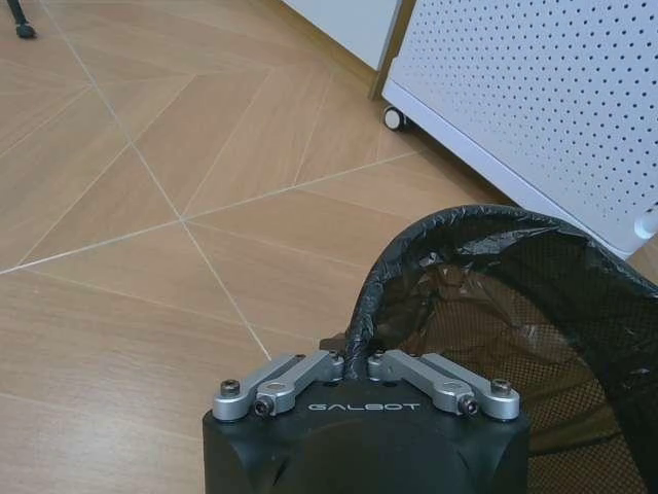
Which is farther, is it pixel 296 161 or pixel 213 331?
pixel 296 161

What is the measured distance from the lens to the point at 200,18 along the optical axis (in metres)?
1.080

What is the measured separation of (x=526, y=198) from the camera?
2.264 ft

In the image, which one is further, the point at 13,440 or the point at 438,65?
the point at 438,65

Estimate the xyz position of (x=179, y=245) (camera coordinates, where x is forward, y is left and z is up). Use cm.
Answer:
(55.9, 21.1, 1.0)

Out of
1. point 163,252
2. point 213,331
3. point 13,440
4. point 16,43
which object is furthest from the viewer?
point 16,43

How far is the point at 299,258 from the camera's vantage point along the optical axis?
0.593 m

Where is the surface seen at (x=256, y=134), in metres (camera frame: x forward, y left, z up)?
(0.778, 0.145, 0.227)

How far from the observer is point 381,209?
71.1 cm

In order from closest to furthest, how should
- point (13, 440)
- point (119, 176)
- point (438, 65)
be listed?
point (13, 440) → point (119, 176) → point (438, 65)

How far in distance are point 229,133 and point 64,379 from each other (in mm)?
505

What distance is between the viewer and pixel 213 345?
474 mm

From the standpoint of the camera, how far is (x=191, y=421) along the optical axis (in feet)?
1.358

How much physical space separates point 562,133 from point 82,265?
0.702 meters

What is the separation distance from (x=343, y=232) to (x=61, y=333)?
1.314 feet

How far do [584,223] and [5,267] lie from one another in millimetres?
806

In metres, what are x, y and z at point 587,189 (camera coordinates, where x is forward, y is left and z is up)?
(0.611, -0.389, 0.095)

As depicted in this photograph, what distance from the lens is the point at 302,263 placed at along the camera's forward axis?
23.15 inches

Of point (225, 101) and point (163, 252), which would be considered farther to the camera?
point (225, 101)

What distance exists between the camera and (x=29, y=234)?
51.8 centimetres

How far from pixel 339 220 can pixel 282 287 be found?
0.565 feet

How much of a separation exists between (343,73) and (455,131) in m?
0.413

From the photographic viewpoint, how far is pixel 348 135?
33.35 inches
